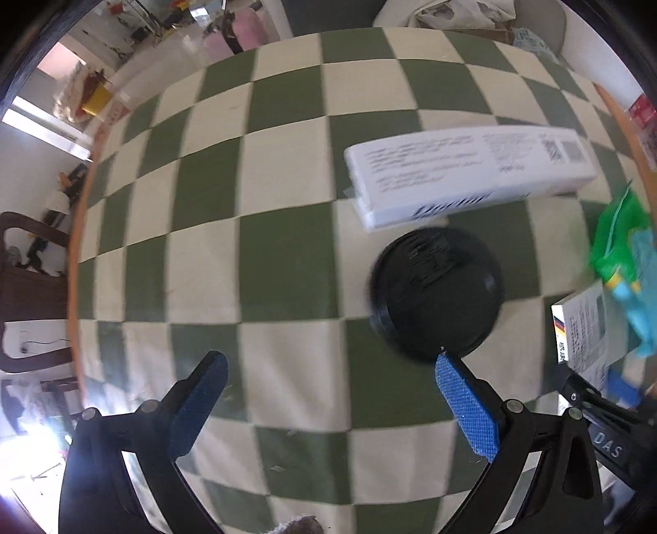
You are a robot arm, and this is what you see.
**Note to self: check how much farther the spot at (218,106) is from the camera than the spot at (253,468). Give it in cm.**
3.9 centimetres

**what is distance of the spot at (333,406) to the camera
Give it in cm.**
15.2 centimetres

**Depth to the spot at (478,314), please. Give it in cm.**
13.2 centimetres

**Estimate depth: the spot at (310,96). Give it in cm.**
17.7 centimetres

